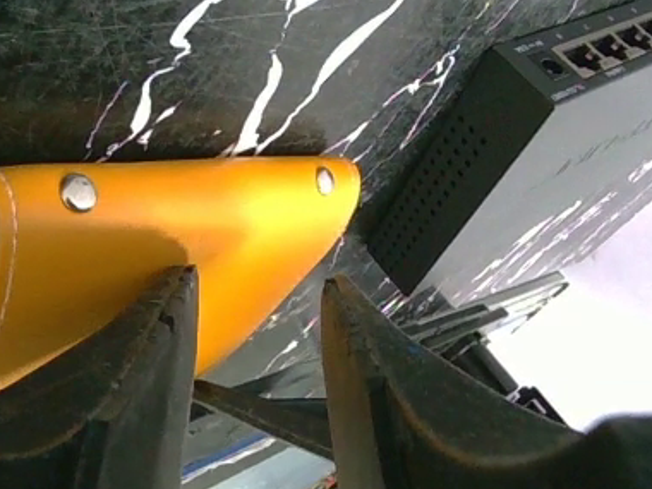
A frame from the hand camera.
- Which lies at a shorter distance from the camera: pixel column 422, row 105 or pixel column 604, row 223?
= pixel column 422, row 105
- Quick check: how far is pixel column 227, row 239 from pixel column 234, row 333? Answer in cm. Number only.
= 3.9
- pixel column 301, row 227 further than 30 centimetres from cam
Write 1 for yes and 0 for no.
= 0
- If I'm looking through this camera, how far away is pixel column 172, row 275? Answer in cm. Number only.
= 14.0
